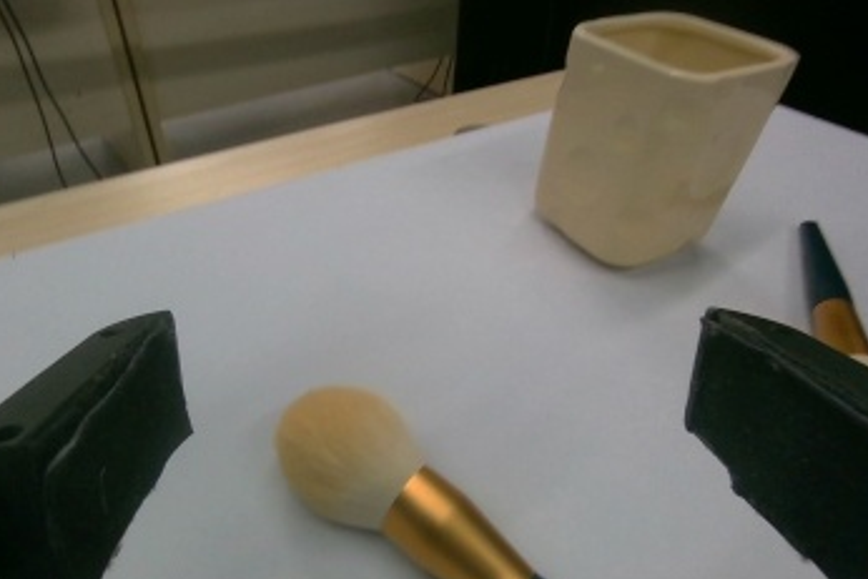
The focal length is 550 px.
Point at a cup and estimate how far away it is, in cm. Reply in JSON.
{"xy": [676, 78], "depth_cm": 22.6}
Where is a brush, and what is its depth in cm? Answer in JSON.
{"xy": [362, 477], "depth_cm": 17.2}
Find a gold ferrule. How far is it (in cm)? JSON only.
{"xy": [440, 527], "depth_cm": 16.6}
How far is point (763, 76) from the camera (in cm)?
23.5
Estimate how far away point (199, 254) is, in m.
0.30
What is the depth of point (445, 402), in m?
0.23
